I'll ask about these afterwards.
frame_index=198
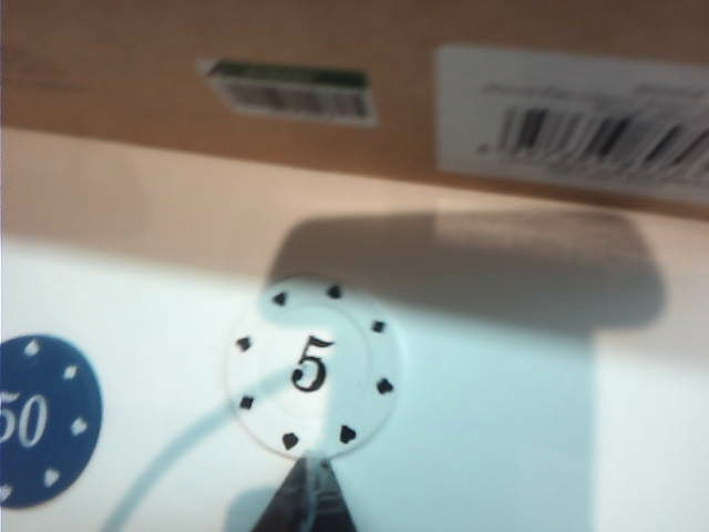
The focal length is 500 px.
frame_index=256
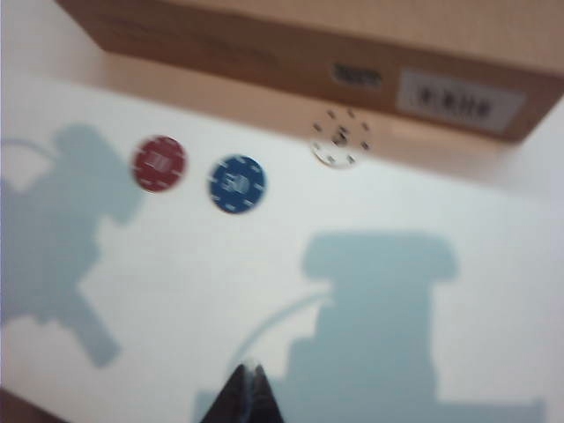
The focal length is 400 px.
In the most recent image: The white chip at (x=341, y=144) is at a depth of 10.0 inches.
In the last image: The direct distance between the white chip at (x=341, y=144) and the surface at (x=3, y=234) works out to 9.6 inches.
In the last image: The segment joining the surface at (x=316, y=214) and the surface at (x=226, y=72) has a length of 4.5 inches.
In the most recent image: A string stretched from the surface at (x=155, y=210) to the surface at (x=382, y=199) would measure 5.8 inches.
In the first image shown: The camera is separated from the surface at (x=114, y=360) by 4.6 inches.
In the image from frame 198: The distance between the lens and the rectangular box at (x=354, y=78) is 2.9 inches.
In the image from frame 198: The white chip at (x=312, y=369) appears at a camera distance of 4.3 inches.
